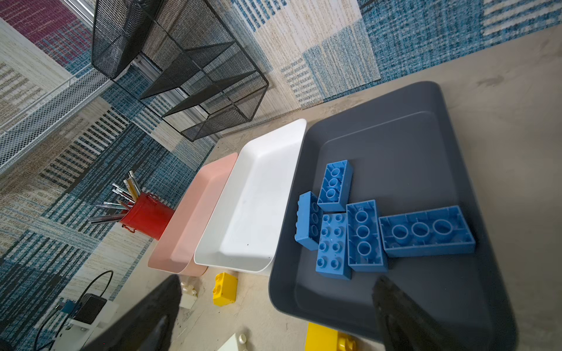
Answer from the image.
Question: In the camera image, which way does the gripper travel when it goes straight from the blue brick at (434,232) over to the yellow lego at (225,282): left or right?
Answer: Left

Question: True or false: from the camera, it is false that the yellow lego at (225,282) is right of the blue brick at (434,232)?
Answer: True

